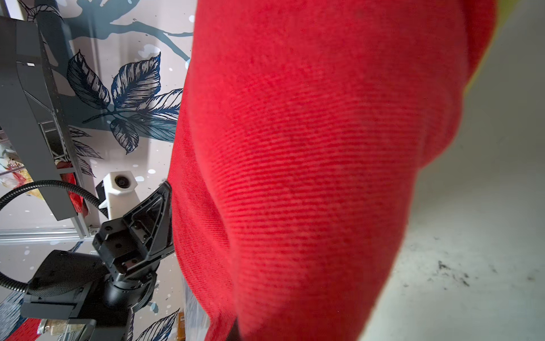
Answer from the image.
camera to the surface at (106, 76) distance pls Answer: It's roughly 42.8 centimetres from the lens.
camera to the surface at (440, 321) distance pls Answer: It's roughly 12.7 centimetres from the lens.
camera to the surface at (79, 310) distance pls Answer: It's roughly 25.1 centimetres from the lens.
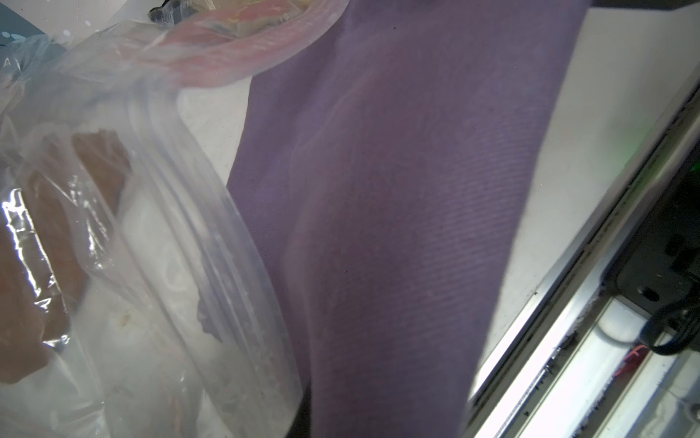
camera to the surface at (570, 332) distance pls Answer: It's roughly 16.9 centimetres from the lens.
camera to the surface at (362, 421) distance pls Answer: It's roughly 6.2 centimetres from the lens.
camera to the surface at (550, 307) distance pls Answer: It's roughly 17.5 centimetres from the lens.
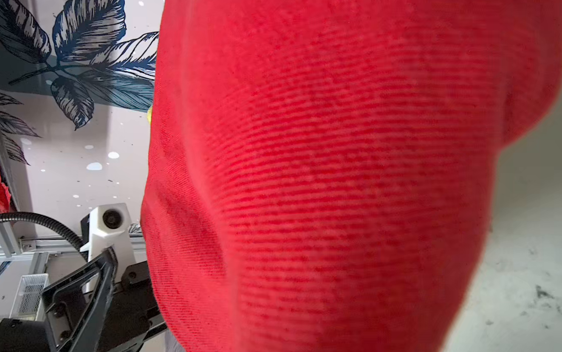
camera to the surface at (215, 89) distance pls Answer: It's roughly 7.2 centimetres from the lens.
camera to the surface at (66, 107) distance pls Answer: It's roughly 57.0 centimetres from the lens.
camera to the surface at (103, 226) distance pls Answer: It's roughly 33.0 centimetres from the lens.
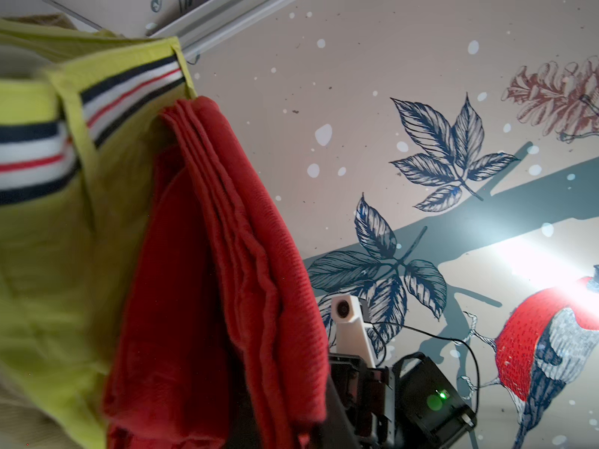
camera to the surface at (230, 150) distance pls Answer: It's roughly 10.7 centimetres from the lens.
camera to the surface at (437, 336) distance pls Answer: It's roughly 53.3 centimetres from the lens.
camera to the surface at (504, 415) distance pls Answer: It's roughly 56.5 centimetres from the lens.
